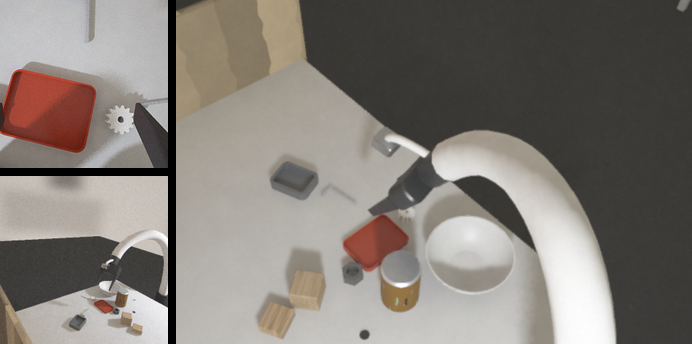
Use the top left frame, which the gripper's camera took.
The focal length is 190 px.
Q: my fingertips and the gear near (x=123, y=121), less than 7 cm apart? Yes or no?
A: no
